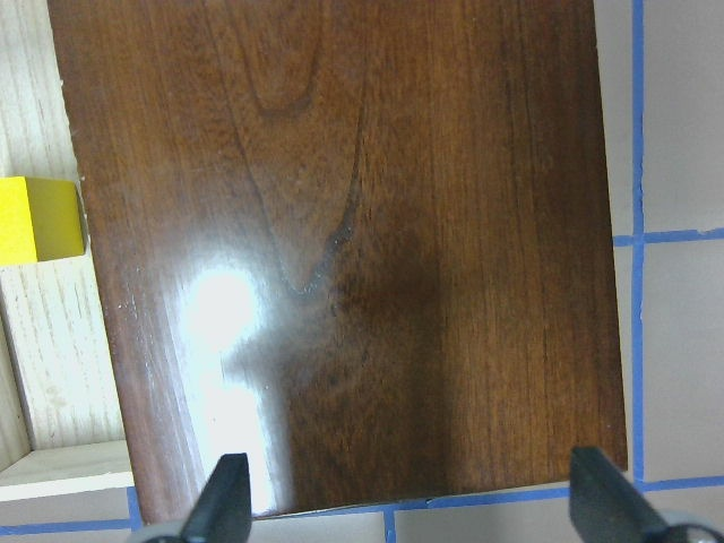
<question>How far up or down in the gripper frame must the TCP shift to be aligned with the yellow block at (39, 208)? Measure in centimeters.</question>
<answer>up by 7.8 centimeters</answer>
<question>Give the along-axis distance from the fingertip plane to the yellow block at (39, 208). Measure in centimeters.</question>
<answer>15.2 centimeters</answer>
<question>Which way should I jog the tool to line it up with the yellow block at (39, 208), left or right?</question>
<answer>left</answer>
